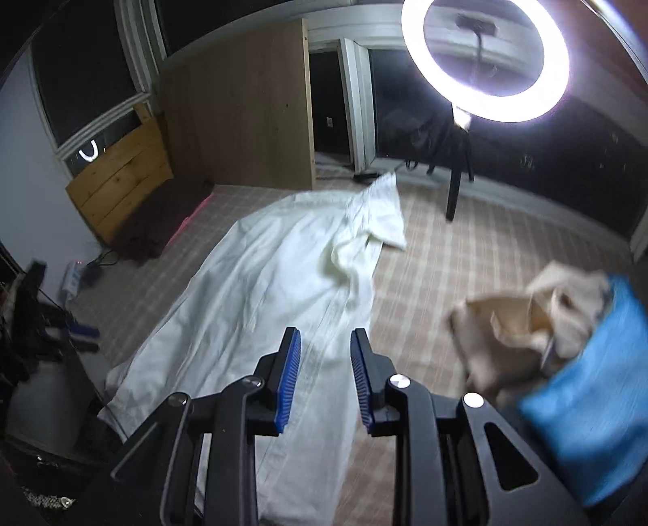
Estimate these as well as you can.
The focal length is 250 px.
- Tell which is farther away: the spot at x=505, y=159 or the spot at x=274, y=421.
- the spot at x=505, y=159
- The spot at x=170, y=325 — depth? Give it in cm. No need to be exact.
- 37 cm
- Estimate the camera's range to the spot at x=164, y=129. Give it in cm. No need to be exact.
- 63 cm
